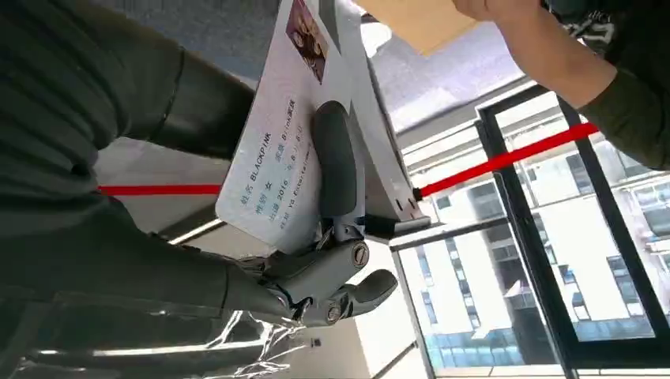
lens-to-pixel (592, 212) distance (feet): 8.6
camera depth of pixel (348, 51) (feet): 4.3
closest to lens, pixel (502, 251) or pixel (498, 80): pixel (498, 80)
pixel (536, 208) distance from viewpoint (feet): 9.3
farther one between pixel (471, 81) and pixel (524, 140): pixel (524, 140)
